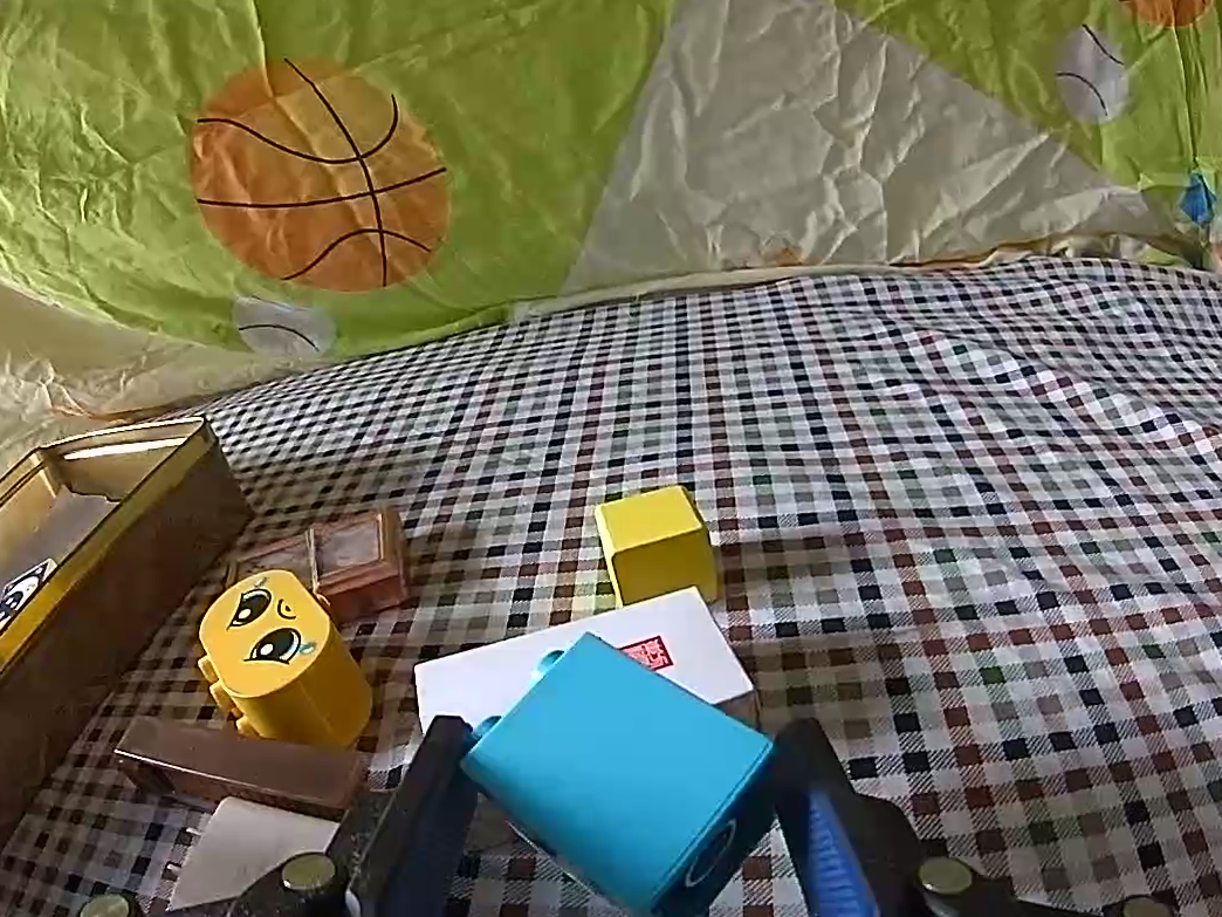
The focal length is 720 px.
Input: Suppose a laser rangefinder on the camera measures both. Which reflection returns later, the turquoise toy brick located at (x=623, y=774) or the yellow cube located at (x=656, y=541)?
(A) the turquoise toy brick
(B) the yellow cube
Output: B
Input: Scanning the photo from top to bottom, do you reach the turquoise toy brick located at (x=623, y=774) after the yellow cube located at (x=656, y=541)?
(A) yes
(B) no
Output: A
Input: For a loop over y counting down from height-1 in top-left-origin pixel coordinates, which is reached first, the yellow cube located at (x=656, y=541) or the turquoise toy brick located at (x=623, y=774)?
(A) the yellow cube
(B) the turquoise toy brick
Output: B
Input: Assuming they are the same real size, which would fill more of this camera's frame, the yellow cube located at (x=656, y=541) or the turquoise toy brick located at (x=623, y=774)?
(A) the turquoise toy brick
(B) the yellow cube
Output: A
